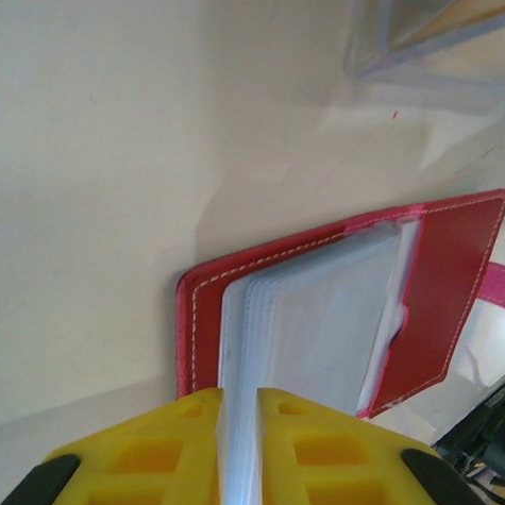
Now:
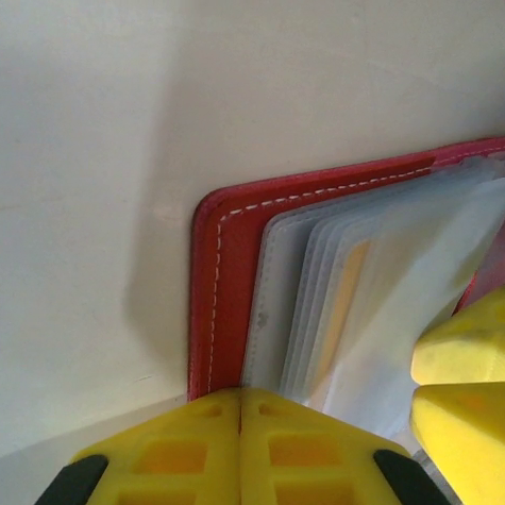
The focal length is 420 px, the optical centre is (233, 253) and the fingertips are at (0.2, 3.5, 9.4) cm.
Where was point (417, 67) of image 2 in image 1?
[330, 165]
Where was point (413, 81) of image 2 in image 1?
[329, 174]
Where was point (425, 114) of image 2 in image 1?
[341, 194]
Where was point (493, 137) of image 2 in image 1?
[397, 206]
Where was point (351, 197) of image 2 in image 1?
[284, 262]
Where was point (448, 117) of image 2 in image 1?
[360, 194]
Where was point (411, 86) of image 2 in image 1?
[328, 177]
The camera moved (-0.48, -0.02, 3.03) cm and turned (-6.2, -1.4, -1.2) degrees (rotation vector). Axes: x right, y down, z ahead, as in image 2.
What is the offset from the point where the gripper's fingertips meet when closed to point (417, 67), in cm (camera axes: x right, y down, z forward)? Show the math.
Same point in image 1: (330, 165)
Lens distortion: small
Without the rotation = (330, 165) rotated by (6.2, 1.4, 1.2) degrees = (346, 118)
Shift in x = 346 − 417 = -71 px
Pixels from centre = 346 − 233 = 113 px
Depth = (focal length × move right − pixels from centre × move ahead) / shift = (420 × (-0.48) − 113 × 3.03) / (-71) = (-201.6 − 342.39) / (-71) = -543.99 / (-71) = 7.7 cm
Right of the camera = (x − centre x) × depth / focal length = (417 − 233) × 7.7 / 420 = 3.4 cm
Down from the camera = (y − centre y) × depth / focal length = (67 − 253) × 7.7 / 420 = -3.4 cm
Offset = (right, down, depth) − fingertips = (3.4, -3.4, 7.7) − (0.2, 3.5, 9.4) = (3.2, -6.9, -1.7) cm
Would the fingertips close on that exact spot? no
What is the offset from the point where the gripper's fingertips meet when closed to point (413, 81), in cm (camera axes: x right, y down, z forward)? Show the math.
Same point in image 1: (329, 174)
Lens distortion: small
Without the rotation = (329, 174) rotated by (6.2, 1.4, 1.2) degrees = (345, 127)
Shift in x = 345 − 413 = -68 px
Pixels from centre = 345 − 233 = 112 px
Depth = (focal length × move right − pixels from centre × move ahead) / shift = (420 × (-0.48) − 112 × 3.03) / (-68) = (-201.6 − 339.36) / (-68) = -540.96 / (-68) = 8.0 cm
Right of the camera = (x − centre x) × depth / focal length = (413 − 233) × 8.0 / 420 = 3.4 cm
Down from the camera = (y − centre y) × depth / focal length = (81 − 253) × 8.0 / 420 = -3.3 cm
Offset = (right, down, depth) − fingertips = (3.4, -3.3, 8.0) − (0.2, 3.5, 9.4) = (3.2, -6.8, -1.4) cm
Would the fingertips close on that exact spot? no
